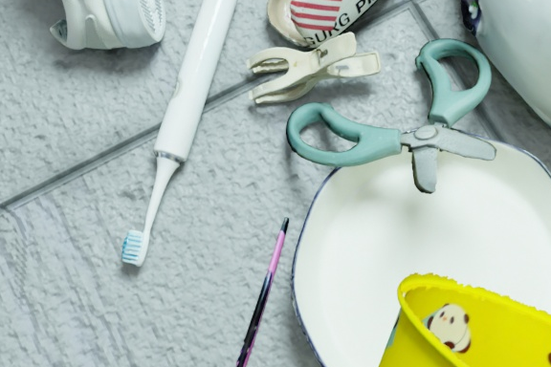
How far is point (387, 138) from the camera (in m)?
0.62
